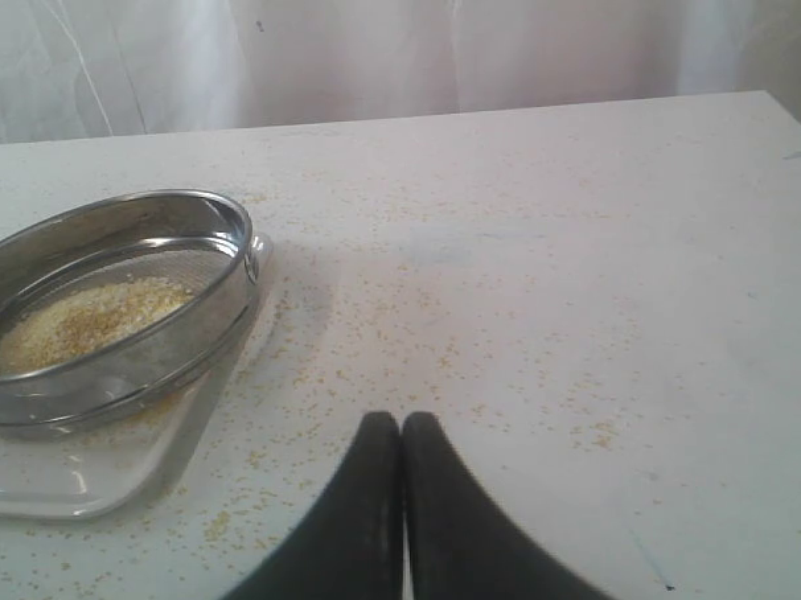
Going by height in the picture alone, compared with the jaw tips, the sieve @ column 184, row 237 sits higher.
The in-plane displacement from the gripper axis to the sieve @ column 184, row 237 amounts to 0.155 meters to the left and 0.065 meters down.
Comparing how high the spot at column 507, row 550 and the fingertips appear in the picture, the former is lower.
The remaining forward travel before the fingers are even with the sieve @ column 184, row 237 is 0.392 meters.
